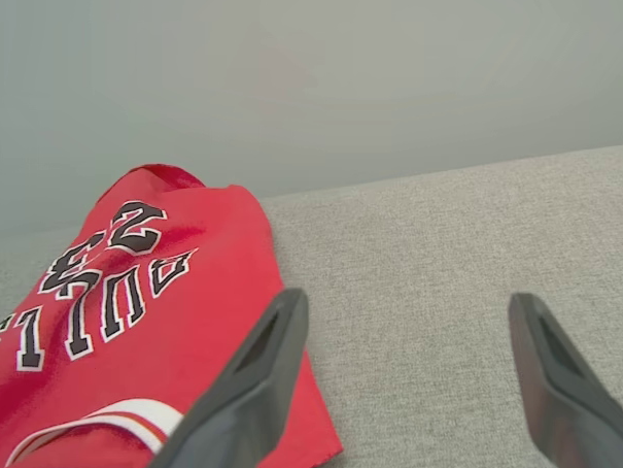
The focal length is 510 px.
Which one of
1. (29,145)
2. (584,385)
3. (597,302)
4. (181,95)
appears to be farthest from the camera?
(29,145)

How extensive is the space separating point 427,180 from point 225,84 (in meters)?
0.313

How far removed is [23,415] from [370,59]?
0.479m

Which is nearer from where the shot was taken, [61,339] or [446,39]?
[61,339]

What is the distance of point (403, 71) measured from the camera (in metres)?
0.585

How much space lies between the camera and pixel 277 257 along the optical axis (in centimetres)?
36.0

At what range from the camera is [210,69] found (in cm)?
63.1

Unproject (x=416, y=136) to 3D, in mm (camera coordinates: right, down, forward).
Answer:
(132, -122, 624)

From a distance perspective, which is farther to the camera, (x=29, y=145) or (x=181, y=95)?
(x=29, y=145)

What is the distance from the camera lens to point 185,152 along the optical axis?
0.699m

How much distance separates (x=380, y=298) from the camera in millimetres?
294

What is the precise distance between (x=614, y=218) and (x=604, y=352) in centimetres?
13.2

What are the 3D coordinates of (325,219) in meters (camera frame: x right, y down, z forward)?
(0.013, -0.011, 0.401)

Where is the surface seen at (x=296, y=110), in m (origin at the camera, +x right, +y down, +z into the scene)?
(-0.016, -0.150, 0.637)

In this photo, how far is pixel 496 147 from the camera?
24.10 inches

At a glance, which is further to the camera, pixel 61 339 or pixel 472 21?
pixel 472 21

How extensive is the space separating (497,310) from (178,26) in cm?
50.9

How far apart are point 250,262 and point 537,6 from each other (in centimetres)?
43.0

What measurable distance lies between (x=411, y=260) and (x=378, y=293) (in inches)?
1.48

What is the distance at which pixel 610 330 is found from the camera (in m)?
0.232

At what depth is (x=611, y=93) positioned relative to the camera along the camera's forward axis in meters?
0.550

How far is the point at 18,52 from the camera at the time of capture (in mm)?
665

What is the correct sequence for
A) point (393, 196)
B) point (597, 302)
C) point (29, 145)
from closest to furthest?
point (597, 302) < point (393, 196) < point (29, 145)
